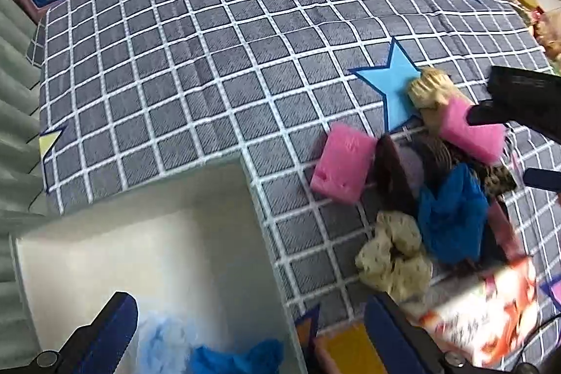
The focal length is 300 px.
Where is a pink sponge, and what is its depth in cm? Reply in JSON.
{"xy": [349, 152], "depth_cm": 26.0}
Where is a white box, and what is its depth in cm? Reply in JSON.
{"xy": [180, 242], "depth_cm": 27.5}
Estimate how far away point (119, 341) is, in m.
0.094
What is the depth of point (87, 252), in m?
0.279
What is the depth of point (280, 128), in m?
0.286
